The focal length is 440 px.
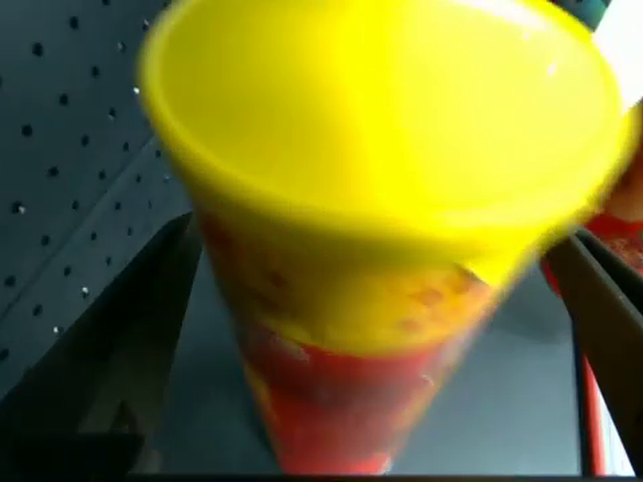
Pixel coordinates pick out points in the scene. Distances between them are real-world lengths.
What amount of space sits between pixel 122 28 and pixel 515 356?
0.299 metres

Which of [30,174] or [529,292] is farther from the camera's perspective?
[529,292]

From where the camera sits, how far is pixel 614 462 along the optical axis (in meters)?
0.220

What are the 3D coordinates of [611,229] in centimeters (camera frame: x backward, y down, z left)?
(-19.6, -0.5, -13.3)

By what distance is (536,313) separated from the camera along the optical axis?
0.271 m

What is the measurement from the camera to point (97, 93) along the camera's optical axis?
0.255 metres

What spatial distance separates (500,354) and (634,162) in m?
0.128

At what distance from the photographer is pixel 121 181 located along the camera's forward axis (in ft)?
0.945

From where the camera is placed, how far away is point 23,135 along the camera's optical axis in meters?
0.215

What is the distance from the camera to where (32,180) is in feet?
0.733

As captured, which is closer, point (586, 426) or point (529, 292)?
point (586, 426)

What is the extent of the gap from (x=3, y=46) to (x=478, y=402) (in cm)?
28.3

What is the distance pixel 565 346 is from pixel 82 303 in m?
0.288

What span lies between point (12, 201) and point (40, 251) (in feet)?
0.102

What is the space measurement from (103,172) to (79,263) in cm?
5.6

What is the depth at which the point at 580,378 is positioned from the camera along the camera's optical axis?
0.803ft

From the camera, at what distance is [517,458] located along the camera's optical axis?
219 millimetres

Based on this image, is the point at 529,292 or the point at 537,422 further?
the point at 529,292

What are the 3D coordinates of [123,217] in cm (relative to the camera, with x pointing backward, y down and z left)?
(-29.6, -1.5, 12.8)

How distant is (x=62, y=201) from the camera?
9.60 inches

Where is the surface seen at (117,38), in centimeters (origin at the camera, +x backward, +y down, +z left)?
(-26.4, -11.7, 11.7)
